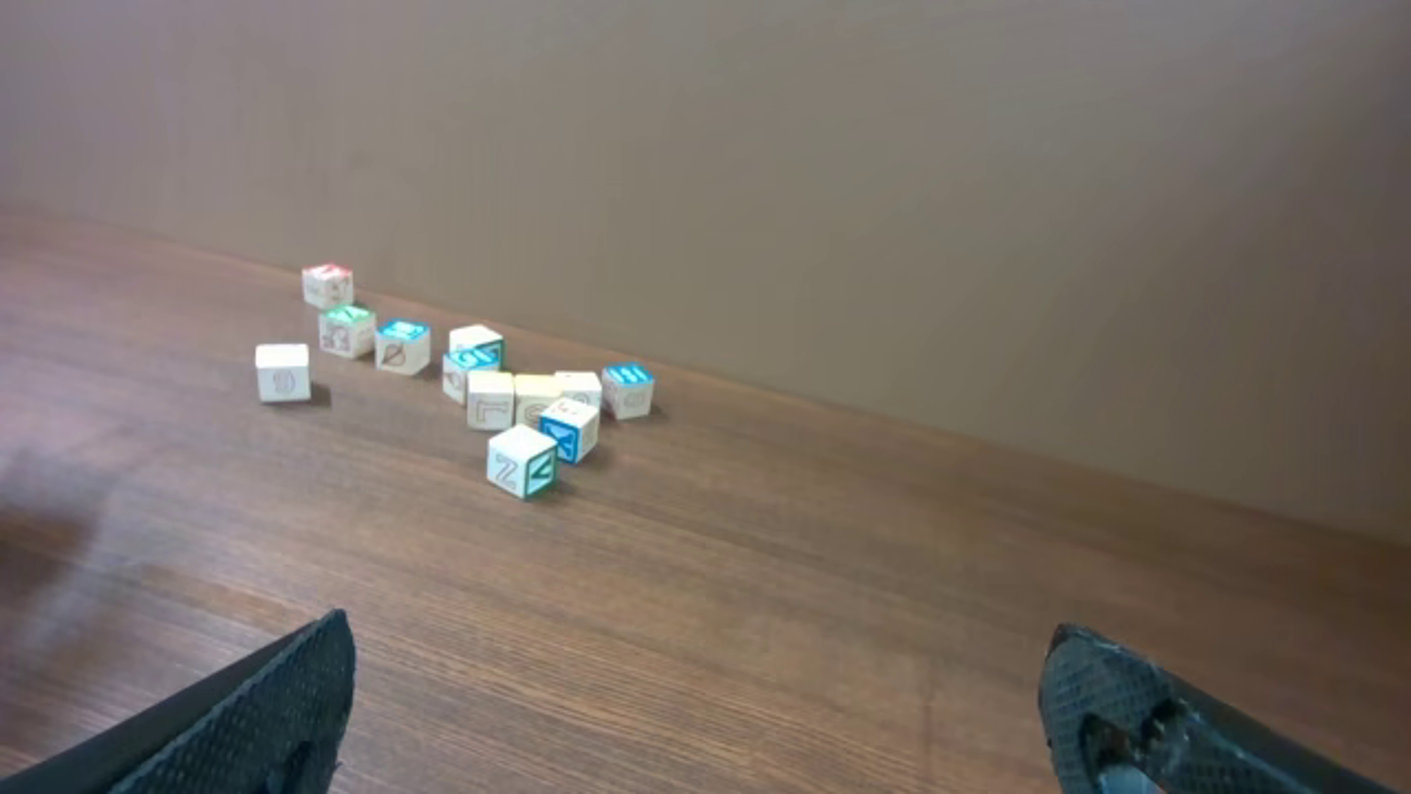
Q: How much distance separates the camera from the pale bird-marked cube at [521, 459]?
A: 41.9 centimetres from the camera.
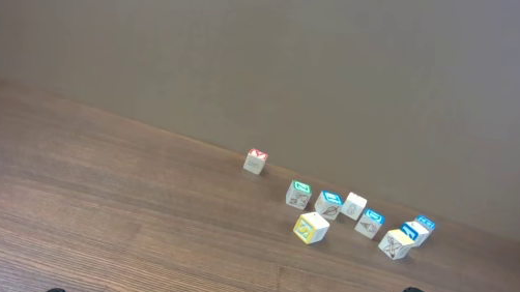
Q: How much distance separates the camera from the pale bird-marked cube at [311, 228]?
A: 43.6 centimetres from the camera.
